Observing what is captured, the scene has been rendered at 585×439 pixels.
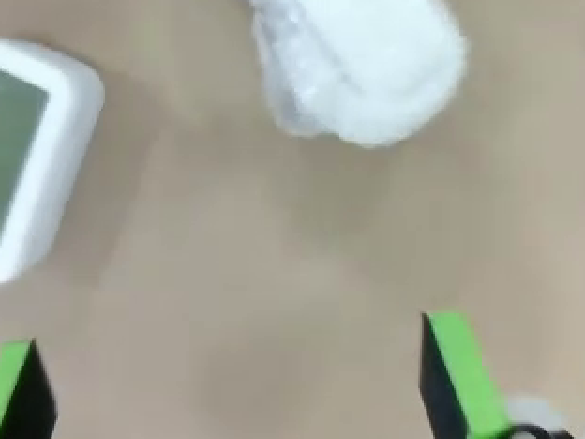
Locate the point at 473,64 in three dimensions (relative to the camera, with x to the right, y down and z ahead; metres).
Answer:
(0.102, -0.084, 0.363)

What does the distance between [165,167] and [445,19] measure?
187 mm

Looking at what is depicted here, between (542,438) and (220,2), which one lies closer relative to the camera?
(542,438)

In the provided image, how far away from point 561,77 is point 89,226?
0.965ft

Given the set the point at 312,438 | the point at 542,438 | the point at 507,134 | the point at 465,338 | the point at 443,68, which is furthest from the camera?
the point at 312,438

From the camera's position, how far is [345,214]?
1.277 feet

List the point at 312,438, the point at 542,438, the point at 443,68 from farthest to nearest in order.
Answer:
the point at 312,438
the point at 443,68
the point at 542,438

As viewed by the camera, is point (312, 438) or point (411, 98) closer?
point (411, 98)

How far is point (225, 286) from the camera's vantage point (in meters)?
0.407

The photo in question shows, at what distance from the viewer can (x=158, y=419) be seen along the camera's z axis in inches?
17.11

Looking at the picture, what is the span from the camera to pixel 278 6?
11.77 inches

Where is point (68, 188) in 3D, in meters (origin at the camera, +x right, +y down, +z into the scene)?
(-0.136, -0.018, 0.399)

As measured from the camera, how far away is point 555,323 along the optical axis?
0.390m

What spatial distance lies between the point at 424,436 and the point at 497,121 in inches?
7.87

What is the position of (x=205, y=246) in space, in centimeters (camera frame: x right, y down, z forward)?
(-5.1, 1.6, 40.3)

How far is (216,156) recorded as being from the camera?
1.280 feet

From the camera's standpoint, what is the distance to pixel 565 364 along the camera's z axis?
39.5 cm

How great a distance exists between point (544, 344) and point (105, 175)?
28.6 centimetres

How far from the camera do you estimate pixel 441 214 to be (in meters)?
0.383

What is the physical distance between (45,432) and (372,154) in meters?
0.276

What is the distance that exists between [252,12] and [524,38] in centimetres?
15.4

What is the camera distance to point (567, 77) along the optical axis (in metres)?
0.358

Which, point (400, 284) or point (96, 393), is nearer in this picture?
point (400, 284)
